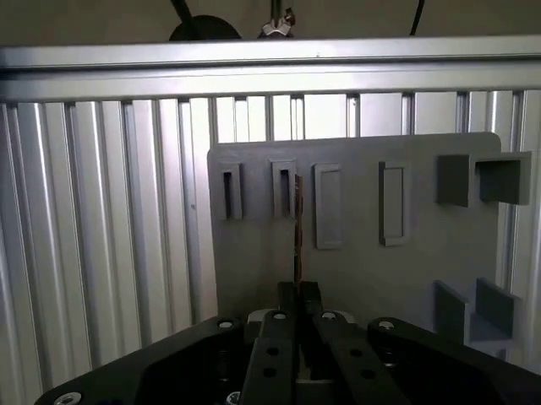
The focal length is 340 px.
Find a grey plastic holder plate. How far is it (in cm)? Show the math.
Location: (380, 240)
Edge pixels: (214, 240), (496, 229)
Apparent size = √((496 − 214)² + (240 − 229)²) = 282 px
Physical size ≈ 20.6 cm
Depth = focal length × physical size ÷ apparent size = 340 × 20.6 ÷ 282 = 24.8 cm
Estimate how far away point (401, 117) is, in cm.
23.6
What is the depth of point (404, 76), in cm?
23.3
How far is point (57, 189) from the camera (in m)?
0.239
